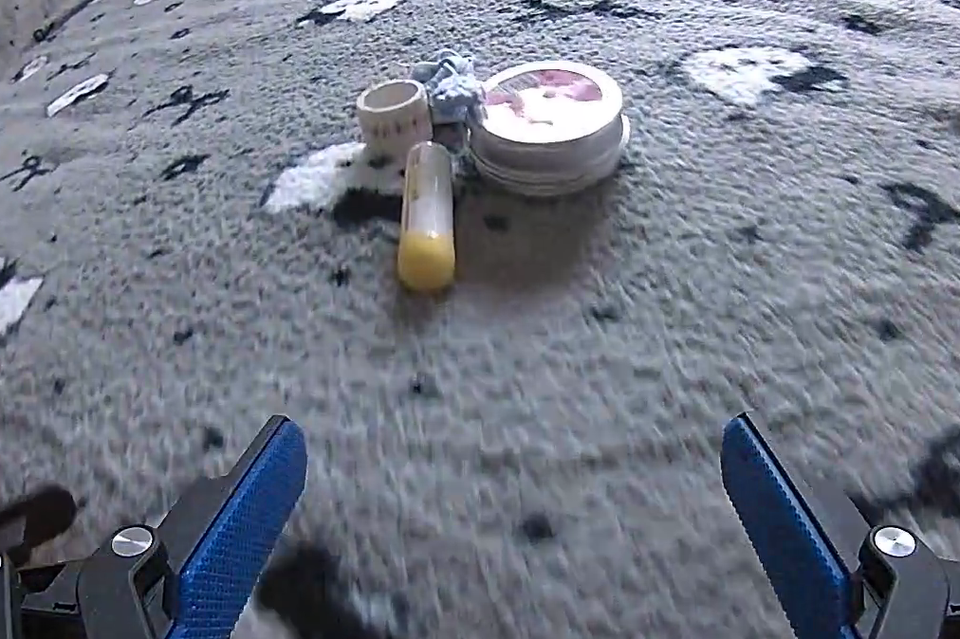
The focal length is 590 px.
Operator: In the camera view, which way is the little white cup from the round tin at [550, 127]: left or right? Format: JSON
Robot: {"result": "left"}
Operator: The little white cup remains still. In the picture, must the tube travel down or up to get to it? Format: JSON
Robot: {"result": "up"}
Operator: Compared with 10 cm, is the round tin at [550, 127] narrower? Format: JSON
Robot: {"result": true}
